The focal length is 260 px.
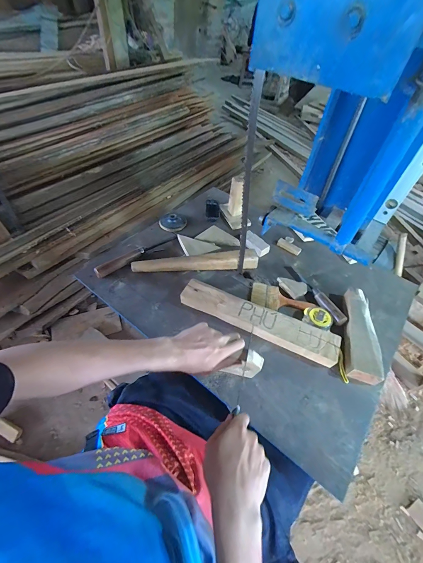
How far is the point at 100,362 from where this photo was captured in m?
0.399

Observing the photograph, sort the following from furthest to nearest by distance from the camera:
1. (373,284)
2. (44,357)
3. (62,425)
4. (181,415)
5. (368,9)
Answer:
1. (62,425)
2. (373,284)
3. (181,415)
4. (44,357)
5. (368,9)

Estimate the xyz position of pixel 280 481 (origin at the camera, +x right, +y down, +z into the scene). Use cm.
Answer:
(13.2, 38.2, 49.4)

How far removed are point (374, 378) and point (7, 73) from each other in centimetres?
235.1

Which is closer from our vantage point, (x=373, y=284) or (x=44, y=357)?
(x=44, y=357)

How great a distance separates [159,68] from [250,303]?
167.5cm

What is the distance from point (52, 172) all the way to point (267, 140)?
1.813 metres

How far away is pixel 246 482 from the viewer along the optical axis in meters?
0.313

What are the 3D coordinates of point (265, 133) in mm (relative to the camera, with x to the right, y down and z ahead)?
(513, -1404, 2454)

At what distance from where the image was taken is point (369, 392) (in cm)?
57.7

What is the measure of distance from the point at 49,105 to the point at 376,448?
7.423 feet

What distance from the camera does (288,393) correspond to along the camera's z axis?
563 mm

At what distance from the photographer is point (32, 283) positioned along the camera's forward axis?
1341 mm

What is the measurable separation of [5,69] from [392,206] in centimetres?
216.9

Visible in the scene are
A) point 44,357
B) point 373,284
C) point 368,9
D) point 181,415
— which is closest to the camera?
point 368,9

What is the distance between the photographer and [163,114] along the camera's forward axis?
1645 mm

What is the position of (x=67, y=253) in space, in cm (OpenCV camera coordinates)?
(-77.2, -14.8, 139.2)

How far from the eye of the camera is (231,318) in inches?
25.37

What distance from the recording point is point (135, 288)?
711 millimetres

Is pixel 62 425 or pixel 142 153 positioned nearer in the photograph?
pixel 62 425

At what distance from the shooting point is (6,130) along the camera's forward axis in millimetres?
1168

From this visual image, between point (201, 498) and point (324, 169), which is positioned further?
point (324, 169)

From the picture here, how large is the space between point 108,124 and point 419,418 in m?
2.258
